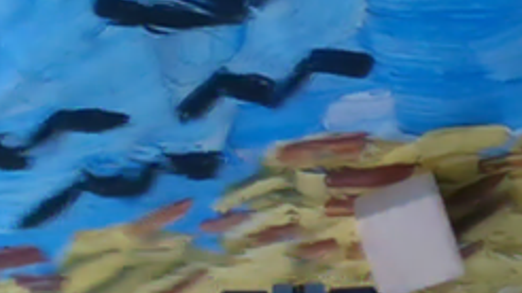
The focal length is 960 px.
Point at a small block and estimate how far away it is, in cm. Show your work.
Pixel: (406, 236)
Opposite edges: (390, 186), (423, 287)
Size in pixels = sqrt((423 - 390)^2 + (287 - 186)^2) = 106 px
Actual size ≈ 3.6 cm
Depth = focal length * actual size / size in pixels = 960 * 3.6 / 106 = 32.6 cm
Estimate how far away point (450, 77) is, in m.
0.34
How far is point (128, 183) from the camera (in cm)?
35.3
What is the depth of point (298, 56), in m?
0.34
